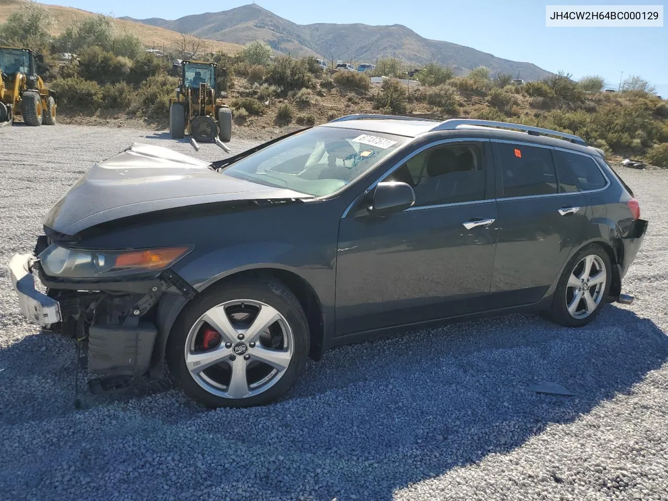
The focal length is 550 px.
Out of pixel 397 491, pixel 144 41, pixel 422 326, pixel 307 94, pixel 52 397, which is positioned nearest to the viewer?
pixel 397 491

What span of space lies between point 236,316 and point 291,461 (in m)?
0.84

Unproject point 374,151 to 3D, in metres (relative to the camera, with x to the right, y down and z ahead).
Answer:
(0.28, -0.69, 3.82)

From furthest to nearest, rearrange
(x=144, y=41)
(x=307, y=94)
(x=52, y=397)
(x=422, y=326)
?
(x=144, y=41) → (x=307, y=94) → (x=422, y=326) → (x=52, y=397)

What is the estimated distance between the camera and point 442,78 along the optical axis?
3491 cm

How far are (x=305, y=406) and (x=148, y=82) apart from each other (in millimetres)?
25529

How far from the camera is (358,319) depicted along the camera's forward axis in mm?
3547

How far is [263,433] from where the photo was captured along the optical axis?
2963 millimetres

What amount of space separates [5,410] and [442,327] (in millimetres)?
3178

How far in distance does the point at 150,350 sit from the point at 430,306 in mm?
1913

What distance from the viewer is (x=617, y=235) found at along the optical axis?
4906mm

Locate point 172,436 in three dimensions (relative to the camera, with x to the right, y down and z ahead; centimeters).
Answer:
(-84, 96, 286)

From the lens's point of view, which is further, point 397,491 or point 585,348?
point 585,348

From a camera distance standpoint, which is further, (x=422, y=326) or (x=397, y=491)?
(x=422, y=326)

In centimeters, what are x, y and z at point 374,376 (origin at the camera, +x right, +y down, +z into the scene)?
(28, 85, 374)

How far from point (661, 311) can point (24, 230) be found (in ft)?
22.6

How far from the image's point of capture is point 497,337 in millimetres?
4527

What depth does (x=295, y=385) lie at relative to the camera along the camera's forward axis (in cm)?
352

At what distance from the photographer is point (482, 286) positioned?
4094mm

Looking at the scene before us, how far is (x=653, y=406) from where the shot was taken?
3.68 metres

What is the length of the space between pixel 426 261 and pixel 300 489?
1.73m

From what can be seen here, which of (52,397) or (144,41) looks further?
(144,41)

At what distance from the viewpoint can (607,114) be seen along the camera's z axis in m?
28.5
